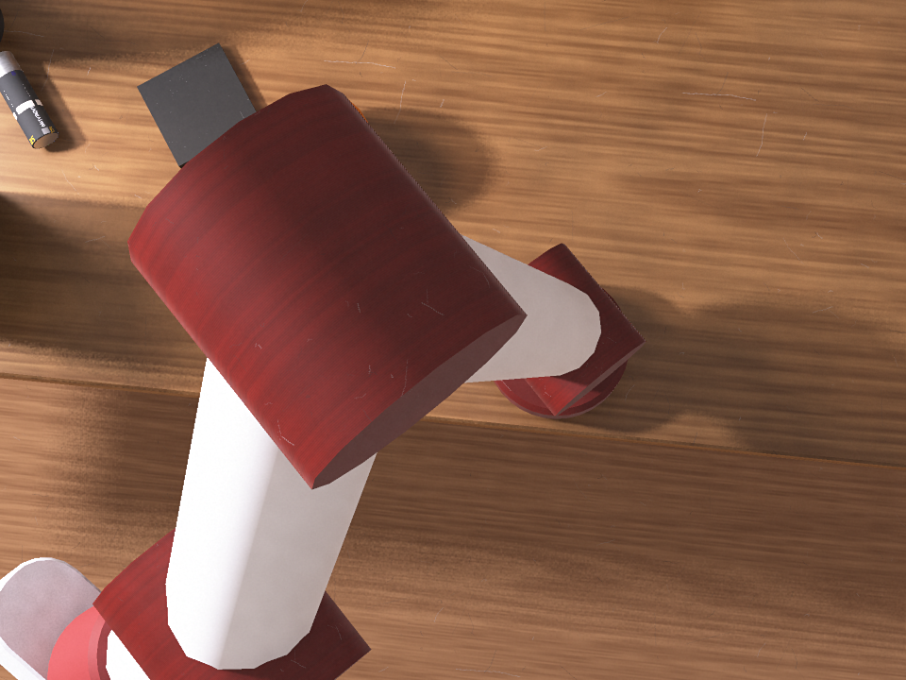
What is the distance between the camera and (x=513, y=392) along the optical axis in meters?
1.019

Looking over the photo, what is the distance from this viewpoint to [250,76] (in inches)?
42.99

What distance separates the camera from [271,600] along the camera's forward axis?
0.510m

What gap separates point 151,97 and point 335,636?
1.992 ft

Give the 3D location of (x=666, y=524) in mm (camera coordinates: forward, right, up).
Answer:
(1843, 258, -222)

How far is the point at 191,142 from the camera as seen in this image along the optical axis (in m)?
1.079

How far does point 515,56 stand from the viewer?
108.6 centimetres

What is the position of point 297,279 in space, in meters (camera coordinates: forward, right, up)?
(0.379, -0.038, 0.015)

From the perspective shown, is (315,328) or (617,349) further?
(617,349)

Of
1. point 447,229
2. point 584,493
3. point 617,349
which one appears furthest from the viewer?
point 584,493

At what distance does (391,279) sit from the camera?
1.248ft

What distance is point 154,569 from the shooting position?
563mm

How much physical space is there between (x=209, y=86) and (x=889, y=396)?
20.46 inches

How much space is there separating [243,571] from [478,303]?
0.153 meters

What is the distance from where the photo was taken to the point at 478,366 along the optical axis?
1.430ft

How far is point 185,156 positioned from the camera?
1.078 meters

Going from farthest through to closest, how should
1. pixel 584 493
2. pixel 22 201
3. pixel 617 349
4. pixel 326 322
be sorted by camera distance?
1. pixel 584 493
2. pixel 22 201
3. pixel 617 349
4. pixel 326 322

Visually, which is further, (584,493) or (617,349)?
(584,493)

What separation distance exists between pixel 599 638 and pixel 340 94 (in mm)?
1491

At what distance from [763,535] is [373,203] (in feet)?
5.004

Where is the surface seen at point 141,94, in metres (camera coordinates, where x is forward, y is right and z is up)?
(1.085, -0.221, 0.174)

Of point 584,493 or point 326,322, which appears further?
point 584,493

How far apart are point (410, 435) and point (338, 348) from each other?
1.498m
